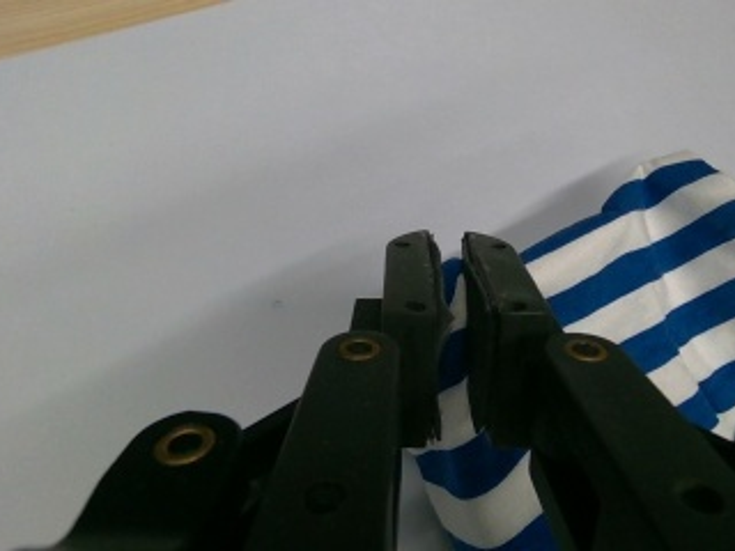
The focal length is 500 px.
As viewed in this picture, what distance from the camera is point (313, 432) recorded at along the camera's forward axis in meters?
0.06

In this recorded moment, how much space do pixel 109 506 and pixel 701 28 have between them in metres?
0.26

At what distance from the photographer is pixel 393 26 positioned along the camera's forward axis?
0.604 ft

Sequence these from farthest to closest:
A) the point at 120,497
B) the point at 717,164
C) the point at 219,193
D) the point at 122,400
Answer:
the point at 717,164 → the point at 219,193 → the point at 122,400 → the point at 120,497

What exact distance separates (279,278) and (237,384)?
0.03m

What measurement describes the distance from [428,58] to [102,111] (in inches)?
4.28

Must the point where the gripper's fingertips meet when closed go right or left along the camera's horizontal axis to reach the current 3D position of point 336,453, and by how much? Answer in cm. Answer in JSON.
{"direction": "left", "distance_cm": 2.4}

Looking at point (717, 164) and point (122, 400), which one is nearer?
point (122, 400)

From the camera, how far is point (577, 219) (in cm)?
15.9

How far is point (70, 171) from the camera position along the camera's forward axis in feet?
0.49

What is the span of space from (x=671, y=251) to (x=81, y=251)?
0.16m

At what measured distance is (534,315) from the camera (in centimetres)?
8.0

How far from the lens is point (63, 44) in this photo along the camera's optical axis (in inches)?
6.58

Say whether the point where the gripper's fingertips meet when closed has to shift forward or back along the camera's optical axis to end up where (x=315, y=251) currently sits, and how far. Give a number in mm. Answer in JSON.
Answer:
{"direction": "forward", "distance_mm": 39}

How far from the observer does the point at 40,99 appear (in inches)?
6.24

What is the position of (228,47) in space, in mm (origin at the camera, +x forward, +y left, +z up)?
(173, 47, 77)

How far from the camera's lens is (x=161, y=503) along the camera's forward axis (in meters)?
0.06

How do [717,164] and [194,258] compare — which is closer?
[194,258]

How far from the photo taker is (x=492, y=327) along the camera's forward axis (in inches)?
3.19

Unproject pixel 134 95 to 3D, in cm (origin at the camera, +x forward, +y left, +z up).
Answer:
(16.2, 7.2, 5.6)

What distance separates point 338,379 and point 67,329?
3.83 inches

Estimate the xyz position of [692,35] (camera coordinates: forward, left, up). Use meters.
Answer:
(0.200, -0.139, 0.103)

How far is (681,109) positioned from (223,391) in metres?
0.19

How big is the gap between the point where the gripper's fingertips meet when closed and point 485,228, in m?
0.05

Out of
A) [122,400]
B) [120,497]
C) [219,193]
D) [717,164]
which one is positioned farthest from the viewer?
[717,164]

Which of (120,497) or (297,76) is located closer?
(120,497)

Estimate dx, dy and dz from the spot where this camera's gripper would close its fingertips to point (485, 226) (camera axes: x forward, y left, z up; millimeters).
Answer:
(44, -17, 17)
